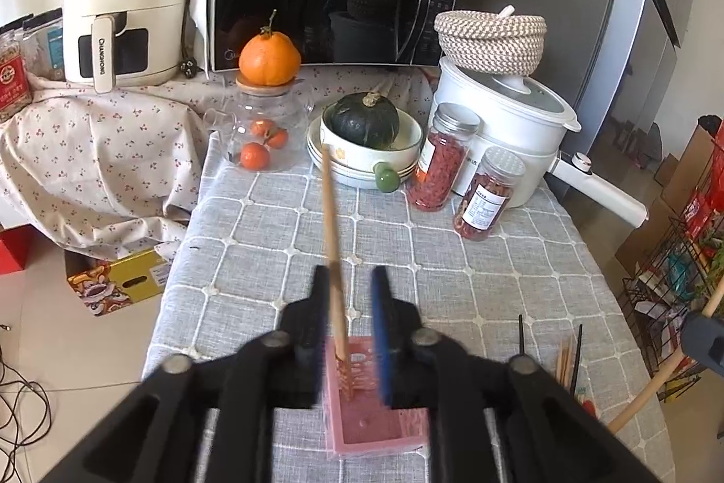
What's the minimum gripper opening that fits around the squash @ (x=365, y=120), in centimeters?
9.6 cm
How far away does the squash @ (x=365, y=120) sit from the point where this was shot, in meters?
0.425 m
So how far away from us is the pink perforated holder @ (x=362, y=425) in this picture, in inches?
8.3 in
